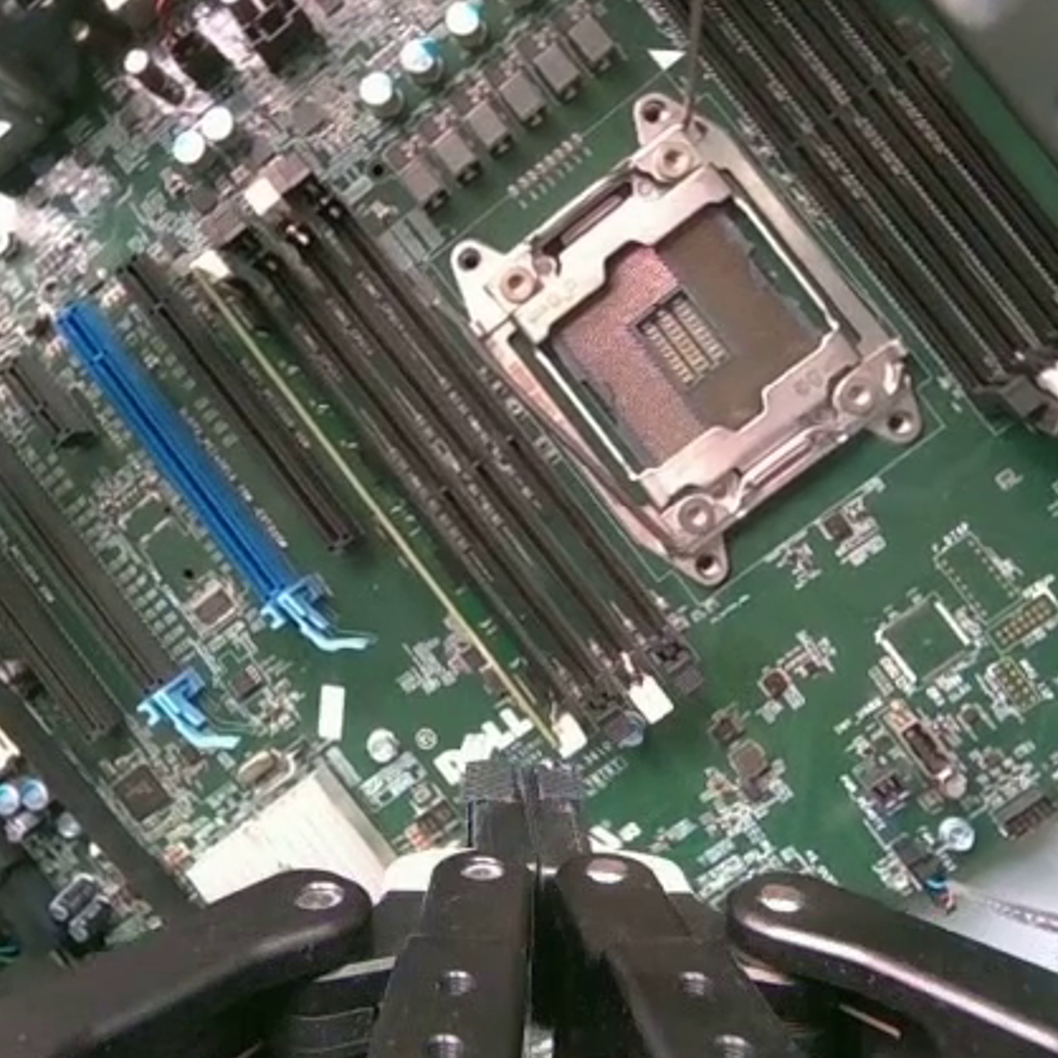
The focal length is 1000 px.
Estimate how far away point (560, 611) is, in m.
0.25
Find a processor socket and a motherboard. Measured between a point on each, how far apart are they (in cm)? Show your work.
Processor socket: at (682, 332), depth ≈ 24.0 cm
Motherboard: at (441, 383), depth ≈ 24.9 cm
Gap across the image ≈ 5.9 cm
Depth gap = 24.9 - 24.0 = 0.9 cm
Total distance = sqrt(gap across the image^2 + depth gap^2) = sqrt(5.9^2 + 0.9^2) = 6.0 cm
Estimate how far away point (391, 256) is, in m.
0.25
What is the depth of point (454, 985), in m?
0.08
